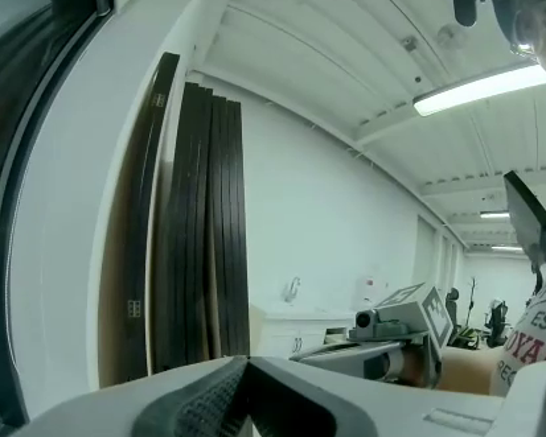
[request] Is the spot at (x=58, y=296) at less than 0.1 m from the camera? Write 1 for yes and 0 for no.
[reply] 0
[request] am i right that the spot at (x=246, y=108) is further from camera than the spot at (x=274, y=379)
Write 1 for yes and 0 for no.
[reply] 1
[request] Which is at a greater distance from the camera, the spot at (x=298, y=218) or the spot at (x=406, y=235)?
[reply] spot at (x=406, y=235)
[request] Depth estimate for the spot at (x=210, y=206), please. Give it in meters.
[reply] 0.69
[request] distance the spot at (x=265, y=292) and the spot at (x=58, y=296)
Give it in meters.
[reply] 1.53
